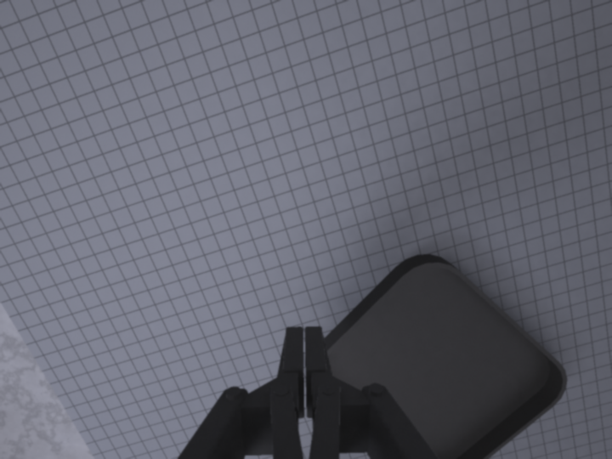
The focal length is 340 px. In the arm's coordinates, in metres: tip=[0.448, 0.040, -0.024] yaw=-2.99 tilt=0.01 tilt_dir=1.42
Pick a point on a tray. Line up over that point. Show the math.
Tray: pixel (446, 359)
Going straight down, the gripper lands at: (303, 305)
Offset right in the picture ≈ 0.081 m
Offset up in the picture ≈ -0.034 m
Picture right, in the arm's axes = (cos(yaw), sin(yaw)) = (cos(-2.99), sin(-2.99)) = (-0.989, -0.151)
Picture up, in the arm's axes = (-sin(yaw), cos(yaw)) = (0.151, -0.989)
Move = offset right × picture right + offset up × picture up = 0.081 × (-0.989, -0.151) + (-0.034) × (0.151, -0.989) = (-0.085, 0.021) m
Target = tip + move = (0.448, 0.040) + (-0.085, 0.021) = (0.363, 0.061) m
Length of the move = √((-0.085)² + 0.021²) = 0.088 m
Lined up already (within 0.02 m)? 0.088 ≥ 0.02, so no
